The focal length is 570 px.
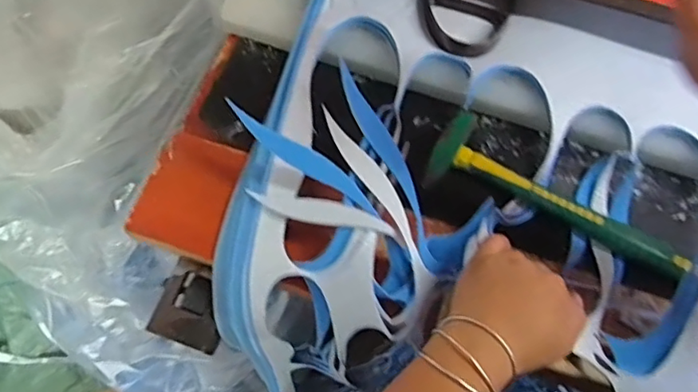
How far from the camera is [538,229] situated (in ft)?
1.83

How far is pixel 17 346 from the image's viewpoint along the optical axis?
1.16m

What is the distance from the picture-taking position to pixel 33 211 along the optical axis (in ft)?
2.75

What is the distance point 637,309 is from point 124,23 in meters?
0.61

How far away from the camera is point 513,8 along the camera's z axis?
0.58 m

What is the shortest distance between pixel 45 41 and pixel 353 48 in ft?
1.25

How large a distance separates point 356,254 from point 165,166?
21.7 centimetres

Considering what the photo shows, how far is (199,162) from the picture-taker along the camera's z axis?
0.57m

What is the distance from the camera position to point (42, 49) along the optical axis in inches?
27.28

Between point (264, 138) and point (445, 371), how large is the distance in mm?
246

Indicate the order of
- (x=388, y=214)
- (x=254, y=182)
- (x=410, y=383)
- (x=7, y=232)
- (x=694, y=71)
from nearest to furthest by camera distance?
(x=694, y=71) → (x=410, y=383) → (x=388, y=214) → (x=254, y=182) → (x=7, y=232)

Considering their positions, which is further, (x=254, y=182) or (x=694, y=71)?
(x=254, y=182)

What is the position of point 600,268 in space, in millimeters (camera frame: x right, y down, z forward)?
(234, 68, 528)

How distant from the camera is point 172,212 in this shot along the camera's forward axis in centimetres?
55.5

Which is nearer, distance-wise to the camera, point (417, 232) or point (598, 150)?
point (417, 232)

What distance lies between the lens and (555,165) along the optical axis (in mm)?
572

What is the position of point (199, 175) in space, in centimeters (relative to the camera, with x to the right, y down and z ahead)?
(-14.7, -2.0, 56.7)

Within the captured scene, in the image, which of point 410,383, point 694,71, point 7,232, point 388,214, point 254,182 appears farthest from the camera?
point 7,232

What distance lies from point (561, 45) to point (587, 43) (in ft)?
0.11

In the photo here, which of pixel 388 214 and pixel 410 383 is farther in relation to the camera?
pixel 388 214

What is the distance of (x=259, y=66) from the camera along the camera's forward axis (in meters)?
0.62

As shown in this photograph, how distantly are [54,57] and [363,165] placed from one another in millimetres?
446

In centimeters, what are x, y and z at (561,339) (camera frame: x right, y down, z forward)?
(15.7, 10.6, 41.9)
